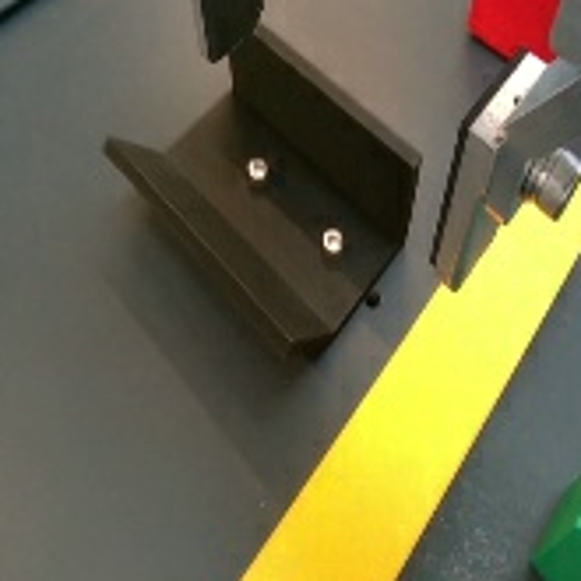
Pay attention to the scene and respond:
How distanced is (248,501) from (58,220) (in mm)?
150

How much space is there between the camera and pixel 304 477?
0.232 meters

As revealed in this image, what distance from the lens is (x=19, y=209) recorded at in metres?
0.290

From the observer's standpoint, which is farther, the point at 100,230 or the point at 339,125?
the point at 100,230

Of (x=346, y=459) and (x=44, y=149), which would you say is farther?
(x=44, y=149)

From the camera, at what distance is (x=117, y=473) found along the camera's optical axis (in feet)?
0.770

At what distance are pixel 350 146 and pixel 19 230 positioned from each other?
6.79 inches

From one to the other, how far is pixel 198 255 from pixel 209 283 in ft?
0.117

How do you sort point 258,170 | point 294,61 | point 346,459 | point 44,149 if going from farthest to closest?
point 44,149, point 258,170, point 294,61, point 346,459

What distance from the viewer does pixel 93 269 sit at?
0.274 meters

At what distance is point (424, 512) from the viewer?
189 mm

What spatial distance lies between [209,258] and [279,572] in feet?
0.319

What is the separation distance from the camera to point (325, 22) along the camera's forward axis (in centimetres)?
33.8

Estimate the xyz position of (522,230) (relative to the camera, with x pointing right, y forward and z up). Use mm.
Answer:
(99, 231, 19)

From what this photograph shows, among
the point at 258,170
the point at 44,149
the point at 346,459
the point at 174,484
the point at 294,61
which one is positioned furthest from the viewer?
the point at 44,149

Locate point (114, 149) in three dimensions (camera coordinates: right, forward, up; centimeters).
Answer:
(-8.2, 25.5, 5.0)

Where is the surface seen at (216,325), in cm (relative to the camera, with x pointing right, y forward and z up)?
(-3.4, 26.0, -1.2)

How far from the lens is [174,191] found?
257 millimetres

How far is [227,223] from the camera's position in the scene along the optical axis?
272 mm

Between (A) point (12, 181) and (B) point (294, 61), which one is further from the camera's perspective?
(A) point (12, 181)

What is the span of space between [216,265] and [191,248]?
14 mm

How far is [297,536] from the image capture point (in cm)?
18.7

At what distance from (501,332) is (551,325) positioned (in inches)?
2.26
